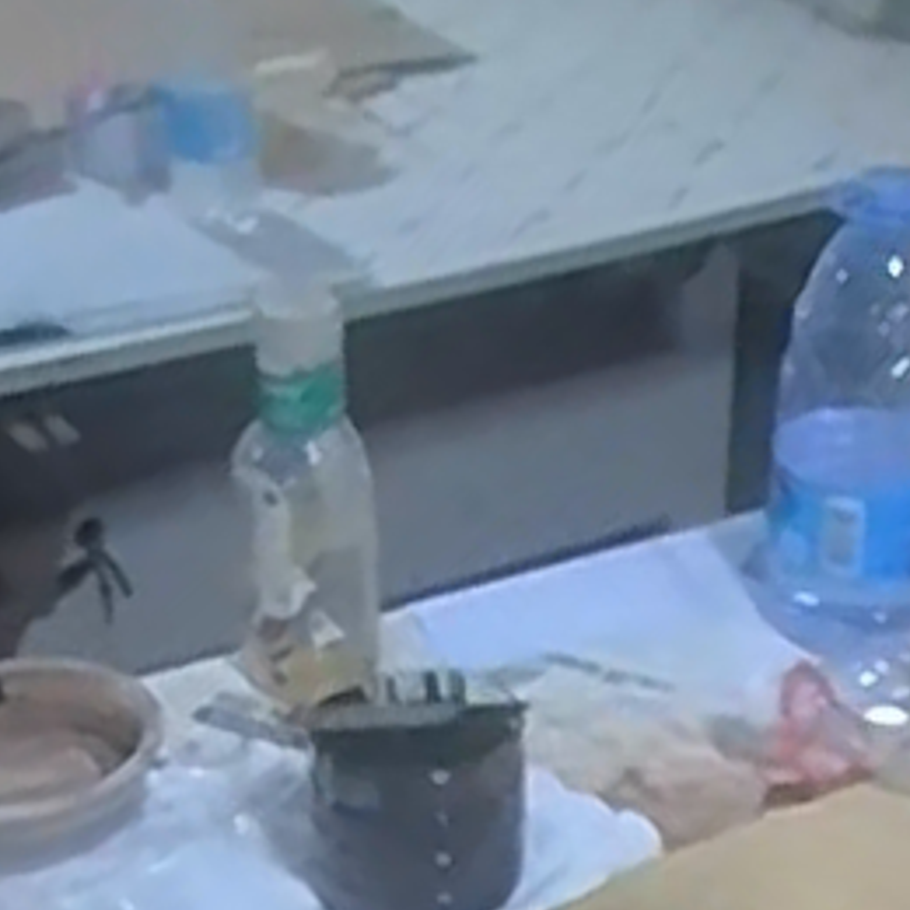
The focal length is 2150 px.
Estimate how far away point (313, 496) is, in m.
1.00
